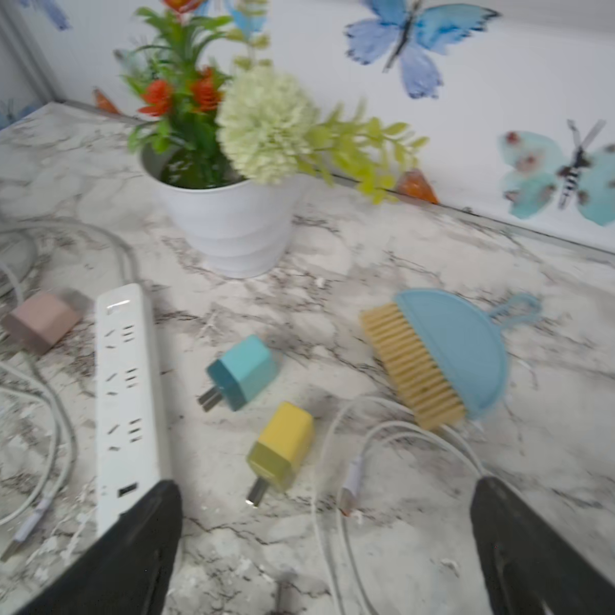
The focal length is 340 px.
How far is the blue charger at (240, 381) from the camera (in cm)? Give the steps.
Real size ≈ 4.4 cm
Edges: (219, 357), (254, 398)
Size in the image = √((254 - 219)² + (398 - 357)²) = 54 px
Distance = focal length · real size / size in the image = 340 · 4.4 / 54 = 27.7 cm
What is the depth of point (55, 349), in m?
0.32
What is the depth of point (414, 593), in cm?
20.9
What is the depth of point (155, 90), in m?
0.24
